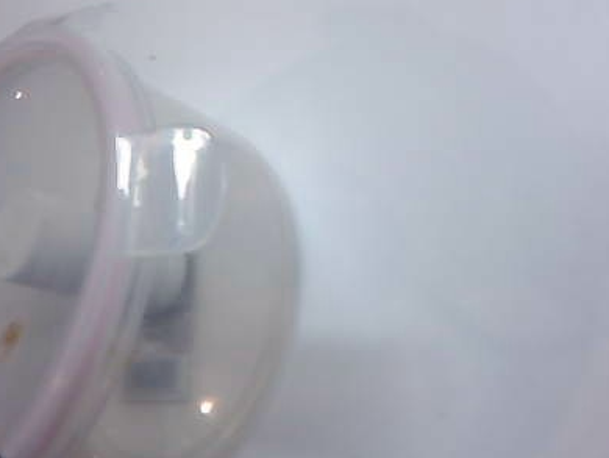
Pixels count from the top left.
Q1. What's the camera's distance to pixel [430, 289]?
a. 10.3 cm
b. 42.4 cm
c. 86.0 cm
d. 20.9 cm
A1. d

Q2. What's the camera's distance to pixel [466, 402]?
a. 27.6 cm
b. 19.5 cm
c. 39.0 cm
d. 13.7 cm
A2. b

Q3. What's the camera's distance to pixel [44, 249]?
a. 23.0 cm
b. 10.7 cm
A3. a

Q4. What's the camera's distance to pixel [30, 80]?
a. 23.8 cm
b. 94.1 cm
c. 59.5 cm
d. 37.7 cm
A4. a

Q5. What's the camera's distance to pixel [67, 375]?
a. 28.4 cm
b. 16.4 cm
A5. b

Q6. What's the camera's distance to pixel [114, 207]?
a. 6.1 cm
b. 8.6 cm
c. 12.1 cm
d. 17.1 cm
A6. d

Q7. How much distance lies between pixel [114, 207] and pixel [477, 25], point to point?
a. 12.3 cm
b. 25.1 cm
c. 17.6 cm
d. 8.6 cm
A7. a

